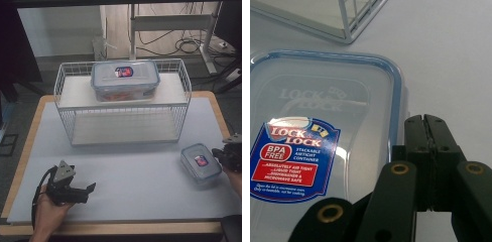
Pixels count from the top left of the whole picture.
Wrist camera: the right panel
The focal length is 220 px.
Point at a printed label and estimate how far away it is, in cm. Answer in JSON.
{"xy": [288, 159], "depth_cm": 13.6}
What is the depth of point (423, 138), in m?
0.090
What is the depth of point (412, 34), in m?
0.208
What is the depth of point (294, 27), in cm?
20.6
